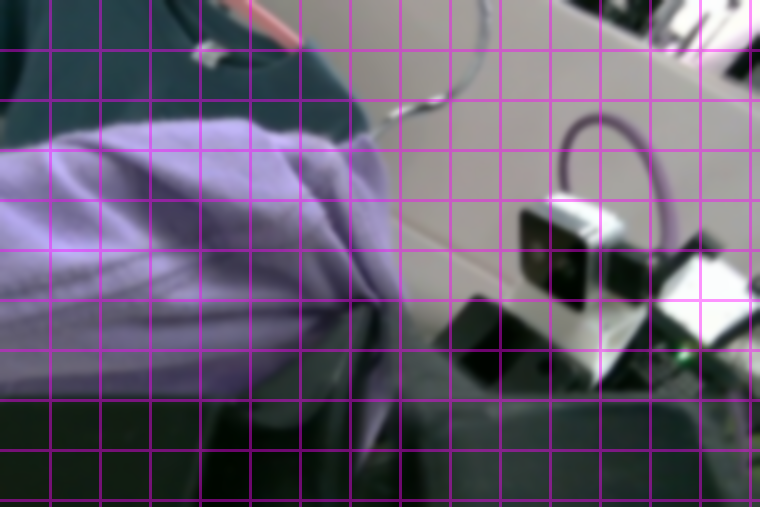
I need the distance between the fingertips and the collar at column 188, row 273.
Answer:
55 mm
